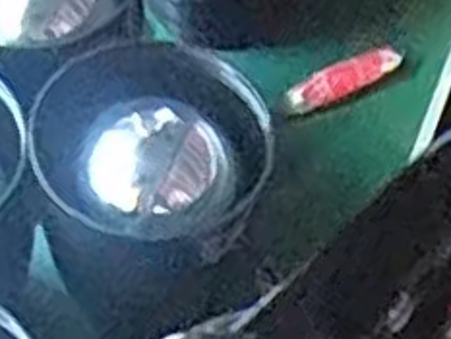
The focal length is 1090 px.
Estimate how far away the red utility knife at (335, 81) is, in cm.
84.9
